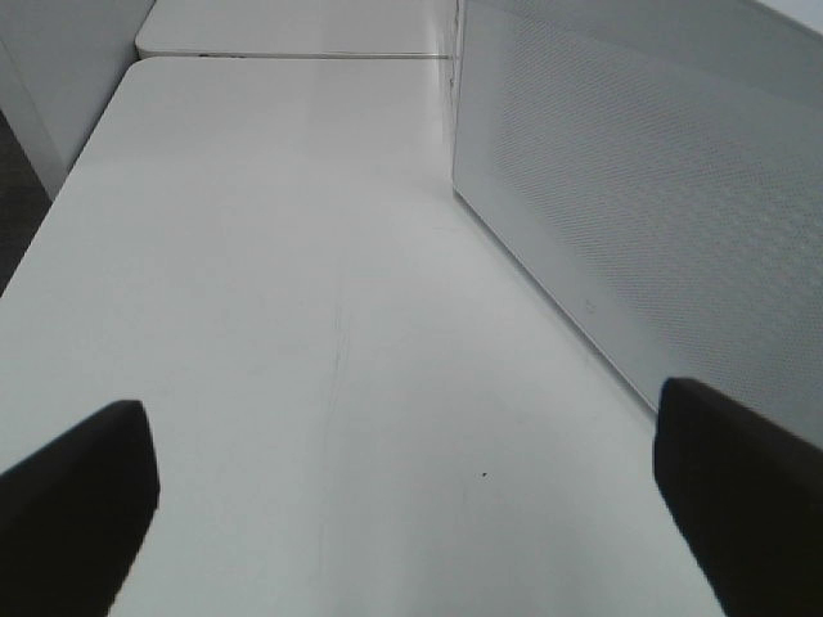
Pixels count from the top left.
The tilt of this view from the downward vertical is 39°.
